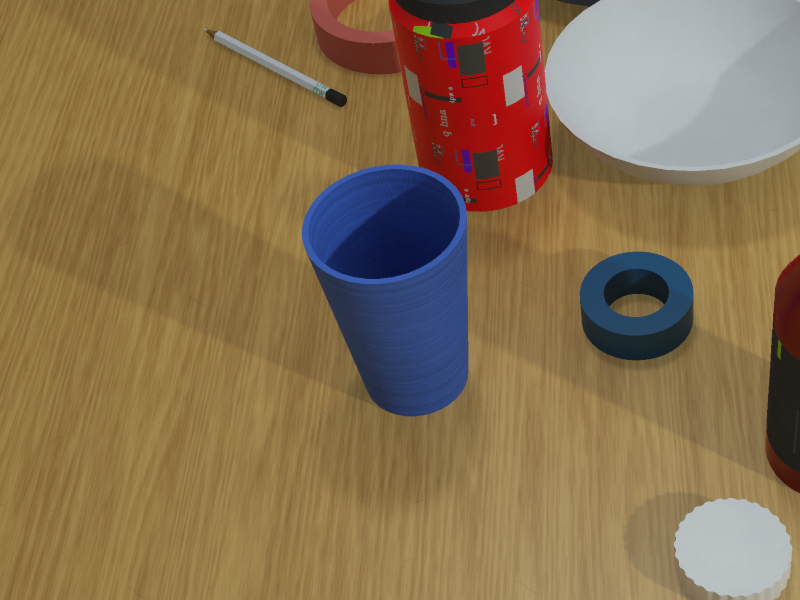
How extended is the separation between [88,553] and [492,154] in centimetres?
28.6

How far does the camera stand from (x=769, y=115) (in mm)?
831

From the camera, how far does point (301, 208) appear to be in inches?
33.17

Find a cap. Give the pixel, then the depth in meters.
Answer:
(732,552), 0.642 meters

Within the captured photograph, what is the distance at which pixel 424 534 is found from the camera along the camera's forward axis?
27.04 inches

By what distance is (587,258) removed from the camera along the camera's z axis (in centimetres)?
78.6

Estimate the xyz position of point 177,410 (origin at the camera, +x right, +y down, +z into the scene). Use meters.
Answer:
(-0.112, 0.056, 0.757)

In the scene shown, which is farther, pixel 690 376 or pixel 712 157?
pixel 712 157

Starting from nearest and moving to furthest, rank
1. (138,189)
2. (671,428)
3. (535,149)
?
1. (671,428)
2. (535,149)
3. (138,189)

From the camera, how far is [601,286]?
0.746 metres

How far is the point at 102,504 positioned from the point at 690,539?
280 mm

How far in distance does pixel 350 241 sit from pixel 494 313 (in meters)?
0.099

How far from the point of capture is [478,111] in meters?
0.759

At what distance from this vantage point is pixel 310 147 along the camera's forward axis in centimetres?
87.6

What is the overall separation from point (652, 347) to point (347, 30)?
11.77 inches

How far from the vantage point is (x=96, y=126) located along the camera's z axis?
0.917m

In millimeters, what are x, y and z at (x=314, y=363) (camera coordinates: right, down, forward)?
(-44, 32, 765)

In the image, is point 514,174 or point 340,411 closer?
point 340,411
